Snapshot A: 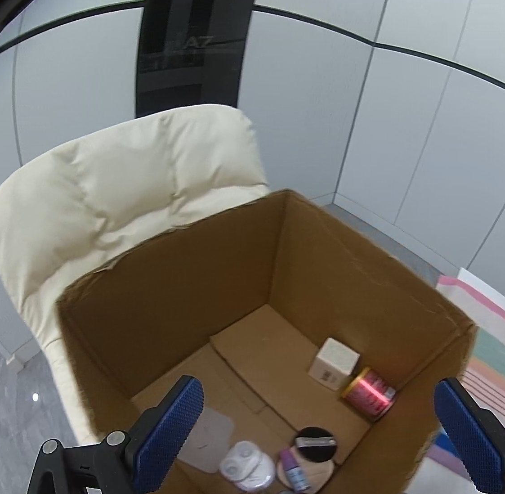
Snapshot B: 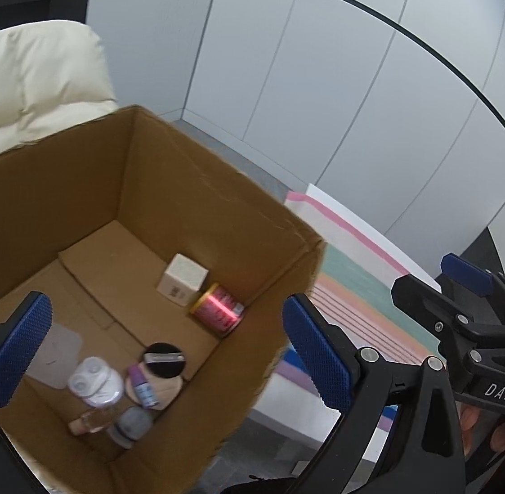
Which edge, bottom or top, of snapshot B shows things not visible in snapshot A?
bottom
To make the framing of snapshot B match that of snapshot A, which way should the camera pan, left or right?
left
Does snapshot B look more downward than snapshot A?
yes
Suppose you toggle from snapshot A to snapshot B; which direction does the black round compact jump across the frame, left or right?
left
